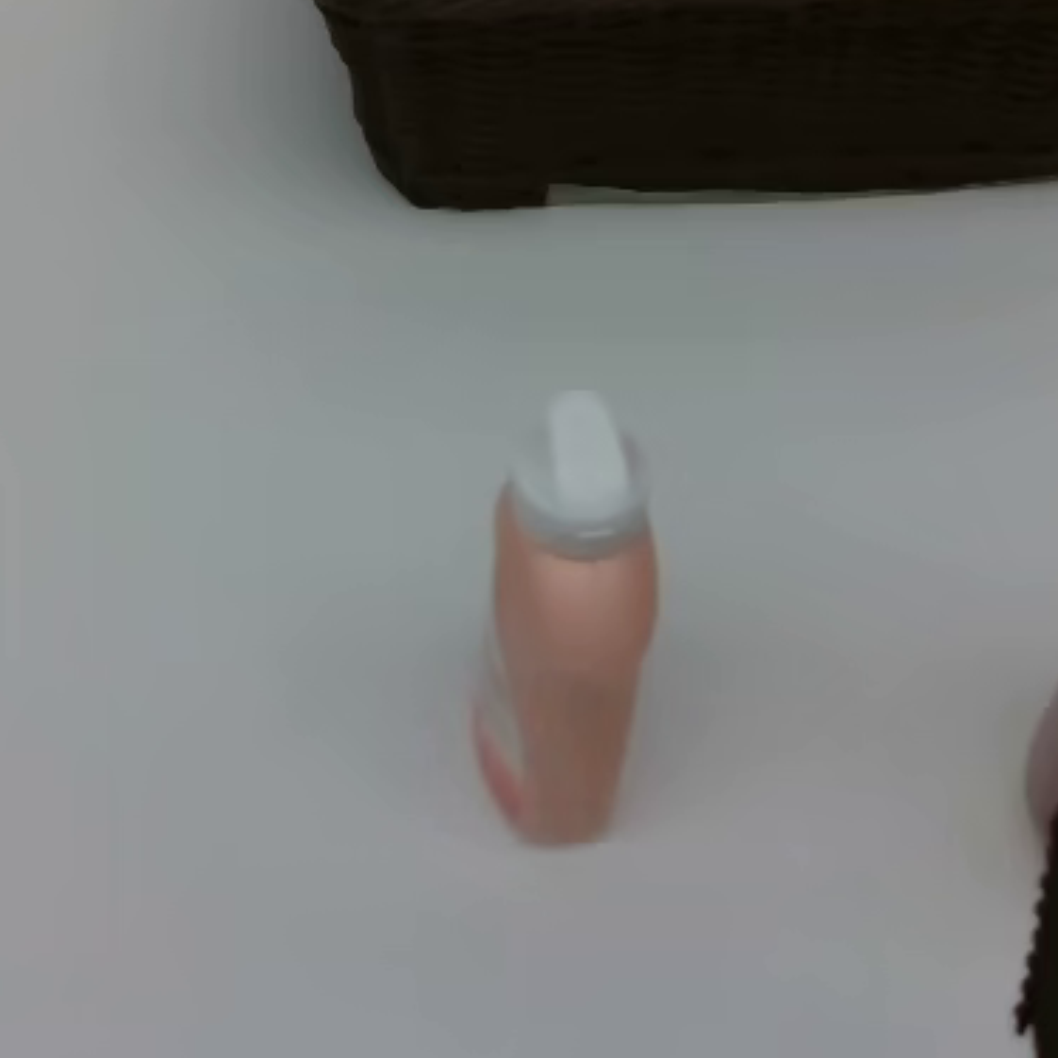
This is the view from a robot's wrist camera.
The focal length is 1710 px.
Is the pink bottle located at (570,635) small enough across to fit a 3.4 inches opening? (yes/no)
yes
